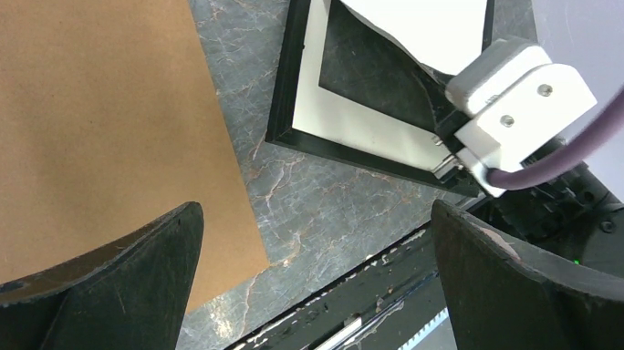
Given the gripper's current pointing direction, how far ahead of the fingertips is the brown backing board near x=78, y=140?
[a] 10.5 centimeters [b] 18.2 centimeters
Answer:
a
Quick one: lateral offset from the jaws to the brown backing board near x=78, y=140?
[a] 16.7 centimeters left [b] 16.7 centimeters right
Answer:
a
